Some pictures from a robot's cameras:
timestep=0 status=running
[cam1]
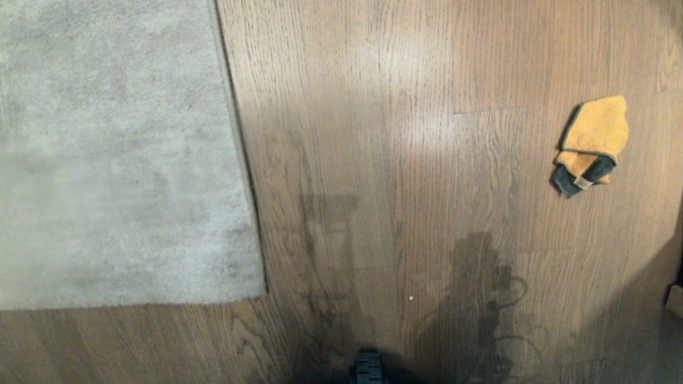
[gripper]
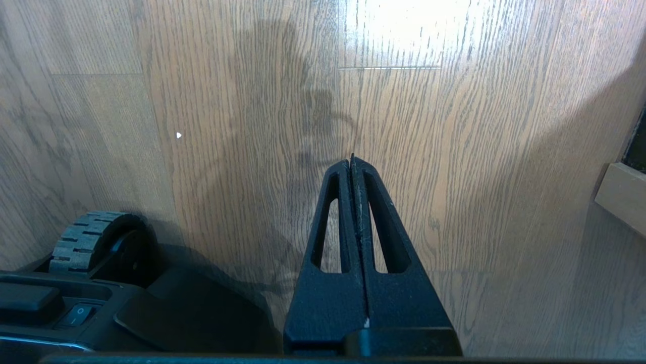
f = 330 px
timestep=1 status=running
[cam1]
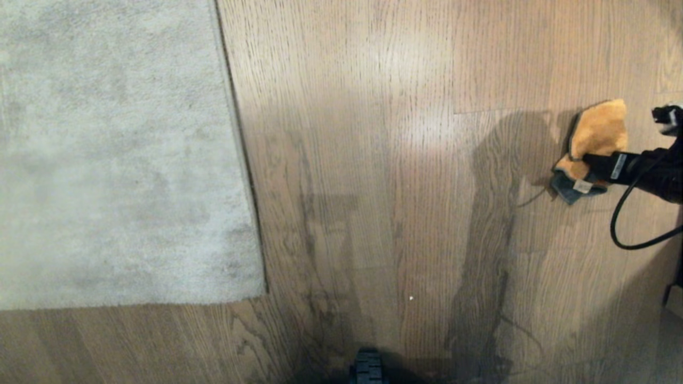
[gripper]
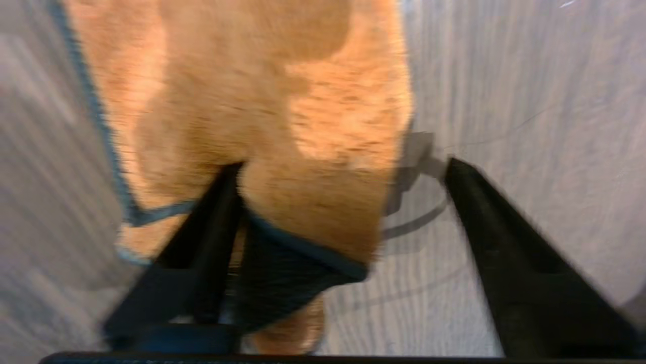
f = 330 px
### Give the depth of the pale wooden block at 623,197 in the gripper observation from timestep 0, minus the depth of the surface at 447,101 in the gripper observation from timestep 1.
26.9 centimeters.

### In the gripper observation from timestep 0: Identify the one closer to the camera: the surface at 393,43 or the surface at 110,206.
The surface at 393,43.

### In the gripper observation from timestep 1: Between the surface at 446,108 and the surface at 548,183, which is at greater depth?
The surface at 548,183.

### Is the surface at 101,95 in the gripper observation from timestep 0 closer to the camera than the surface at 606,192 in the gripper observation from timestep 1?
No.

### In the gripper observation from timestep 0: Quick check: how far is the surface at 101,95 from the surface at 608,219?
Approximately 74.4 centimeters.

